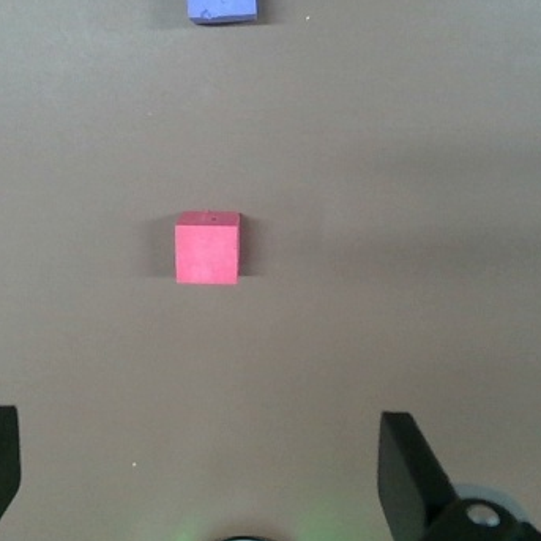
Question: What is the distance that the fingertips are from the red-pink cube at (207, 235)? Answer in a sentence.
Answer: The gap between the jaw tips and the red-pink cube at (207, 235) is about 0.426 meters.

